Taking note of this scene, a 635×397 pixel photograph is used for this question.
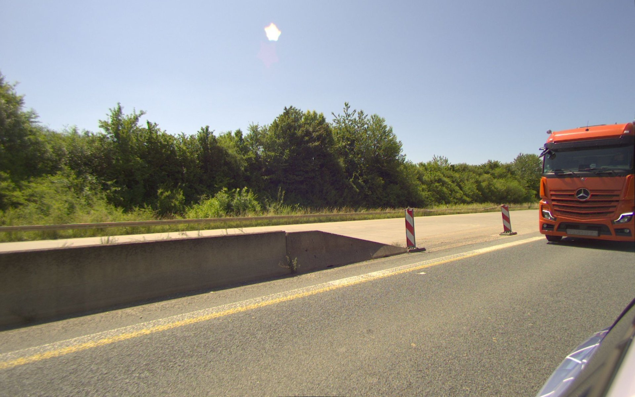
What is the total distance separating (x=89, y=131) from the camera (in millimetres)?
28830

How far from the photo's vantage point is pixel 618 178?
951 centimetres

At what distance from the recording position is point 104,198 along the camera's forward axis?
23.2m

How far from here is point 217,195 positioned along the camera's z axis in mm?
29061

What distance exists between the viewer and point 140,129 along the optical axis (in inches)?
1123

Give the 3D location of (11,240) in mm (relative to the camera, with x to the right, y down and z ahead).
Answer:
(-15593, 2287, 16936)

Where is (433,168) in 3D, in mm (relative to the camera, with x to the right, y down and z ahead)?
(21246, -4488, 58117)

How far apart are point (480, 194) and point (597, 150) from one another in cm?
5213

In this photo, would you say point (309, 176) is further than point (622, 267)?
Yes

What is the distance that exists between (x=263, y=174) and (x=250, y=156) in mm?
3201

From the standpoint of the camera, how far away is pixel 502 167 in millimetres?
72728

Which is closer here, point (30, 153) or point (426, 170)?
point (30, 153)

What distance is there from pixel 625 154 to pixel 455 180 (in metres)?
53.2

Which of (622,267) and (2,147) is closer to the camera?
(622,267)

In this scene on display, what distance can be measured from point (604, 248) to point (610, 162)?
11.5 feet

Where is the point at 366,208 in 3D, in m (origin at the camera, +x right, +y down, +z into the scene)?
(6.63, 1.68, 40.84)

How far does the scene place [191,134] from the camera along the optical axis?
3270 cm

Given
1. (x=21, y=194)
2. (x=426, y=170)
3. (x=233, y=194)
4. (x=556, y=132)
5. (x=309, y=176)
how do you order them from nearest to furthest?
(x=556, y=132)
(x=21, y=194)
(x=233, y=194)
(x=309, y=176)
(x=426, y=170)

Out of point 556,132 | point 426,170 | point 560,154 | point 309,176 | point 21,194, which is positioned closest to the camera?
point 556,132

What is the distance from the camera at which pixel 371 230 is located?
1871 cm

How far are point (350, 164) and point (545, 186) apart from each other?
32.6m

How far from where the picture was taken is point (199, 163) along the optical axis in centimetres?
3123

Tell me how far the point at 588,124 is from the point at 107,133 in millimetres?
31438
